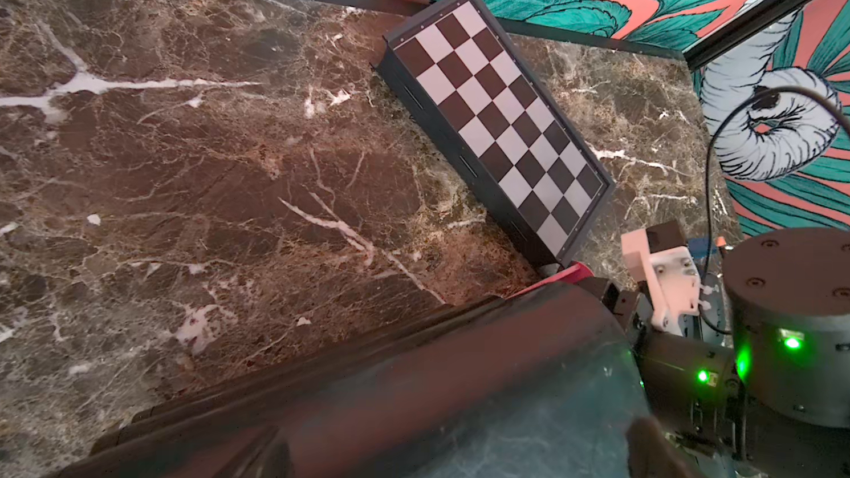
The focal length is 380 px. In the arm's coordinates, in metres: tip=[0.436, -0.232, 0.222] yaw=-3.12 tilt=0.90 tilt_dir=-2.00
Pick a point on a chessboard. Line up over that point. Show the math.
Chessboard: pixel (491, 117)
Where the gripper would land: (419, 430)
Error right in the image ≈ 0.122 m
Error up in the image ≈ 0.217 m
Image right, in the arm's axes = (cos(yaw), sin(yaw)) = (cos(-3.12), sin(-3.12)) = (-1.000, -0.022)
Image up, in the arm's axes = (-sin(yaw), cos(yaw)) = (0.022, -1.000)
Move = error right · image right + error up · image up = 0.122 · (-1.000, -0.022) + 0.217 · (0.022, -1.000) = (-0.117, -0.220) m
New position = tip + move = (0.436, -0.232) + (-0.117, -0.220) = (0.319, -0.452) m
Distance to move = √((-0.117)² + (-0.220)²) = 0.249 m
Already lined up (within 0.02 m)? 0.249 ≥ 0.02, so no
